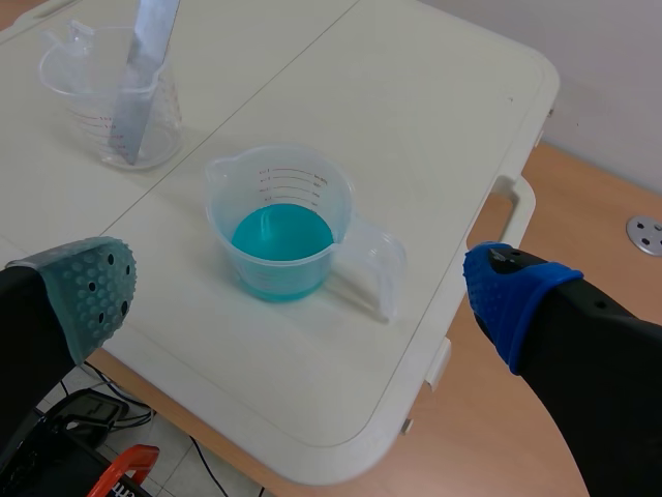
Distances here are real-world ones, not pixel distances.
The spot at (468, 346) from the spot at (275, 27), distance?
about 452 mm
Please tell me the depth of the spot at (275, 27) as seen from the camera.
about 477 mm
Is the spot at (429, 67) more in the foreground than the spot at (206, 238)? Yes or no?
no
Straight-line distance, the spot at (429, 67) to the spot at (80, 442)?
about 572 mm
